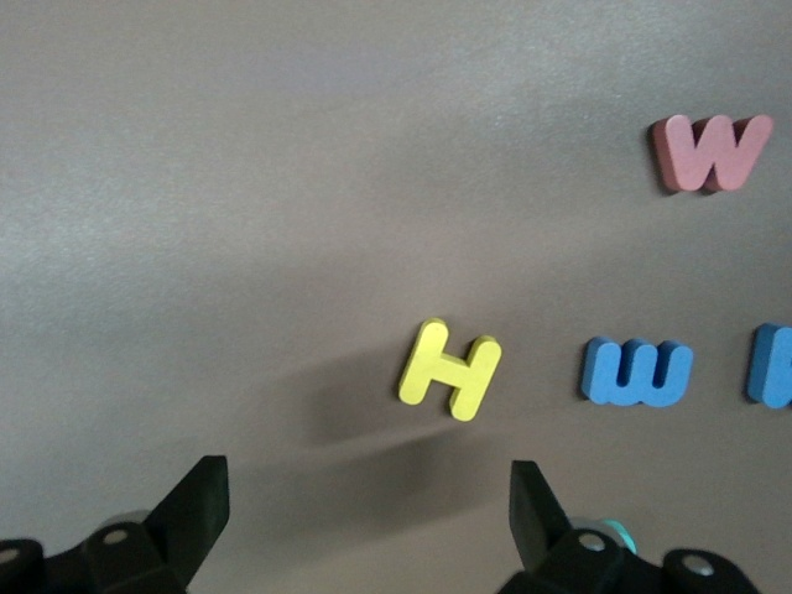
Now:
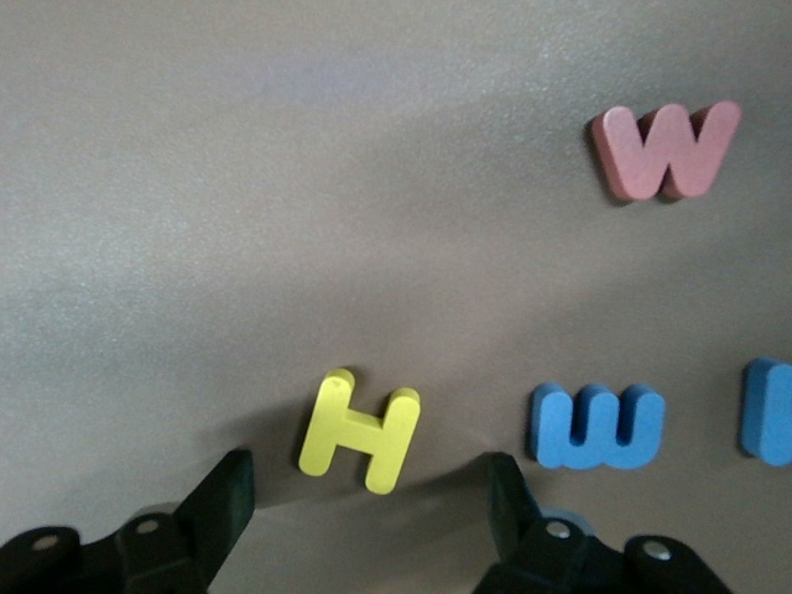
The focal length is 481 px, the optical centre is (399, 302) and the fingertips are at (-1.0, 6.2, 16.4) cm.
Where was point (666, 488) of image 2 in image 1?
[686, 425]
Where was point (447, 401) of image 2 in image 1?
[520, 347]
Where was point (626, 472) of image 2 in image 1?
[658, 409]
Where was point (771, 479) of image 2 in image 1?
[771, 420]
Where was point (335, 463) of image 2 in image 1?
[429, 394]
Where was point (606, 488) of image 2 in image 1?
[641, 423]
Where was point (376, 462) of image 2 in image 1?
[463, 394]
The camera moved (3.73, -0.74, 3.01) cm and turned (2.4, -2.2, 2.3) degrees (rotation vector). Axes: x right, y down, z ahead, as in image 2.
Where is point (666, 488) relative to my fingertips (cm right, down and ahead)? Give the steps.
Match in image 1: (686, 425)
Lens distortion: small
Without the rotation = (686, 425) rotated by (-2.4, 2.2, -2.3) degrees = (720, 438)
Shift in x = 720 − 666 = 54 px
Pixels from centre = 720 − 399 = 321 px
Depth = (focal length × move right − pixels from centre × move ahead) ÷ shift = (481 × 3.73 − 321 × 3.01) ÷ 54 = (1794.13 − 966.21) ÷ 54 = 827.92 ÷ 54 = 15.3 cm
Right of the camera = (x − centre x) × depth ÷ focal length = (666 − 399) × 15.3 ÷ 481 = 8.5 cm
Down from the camera = (y − centre y) × depth ÷ focal length = (488 − 302) × 15.3 ÷ 481 = 5.9 cm
From the fingertips = (right, down, depth) − fingertips = (8.5, 5.9, 15.3) − (-1.0, 6.2, 16.4) = (9.5, -0.3, -1.1) cm
Between the fingers? no
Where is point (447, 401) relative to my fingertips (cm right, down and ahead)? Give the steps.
Match in image 1: (520, 347)
Lens distortion: small
Without the rotation = (520, 347) rotated by (-2.4, 2.2, -2.3) degrees = (543, 363)
Shift in x = 543 − 447 = 96 px
Pixels from centre = 543 − 399 = 144 px
Depth = (focal length × move right − pixels from centre × move ahead) ÷ shift = (481 × 3.73 − 144 × 3.01) ÷ 96 = (1794.13 − 433.44) ÷ 96 = 1360.69 ÷ 96 = 14.2 cm
Right of the camera = (x − centre x) × depth ÷ focal length = (447 − 399) × 14.2 ÷ 481 = 1.4 cm
Down from the camera = (y − centre y) × depth ÷ focal length = (401 − 302) × 14.2 ÷ 481 = 2.9 cm
From the fingertips = (right, down, depth) − fingertips = (1.4, 2.9, 14.2) − (-1.0, 6.2, 16.4) = (2.4, -3.3, -2.2) cm
Between the fingers? no
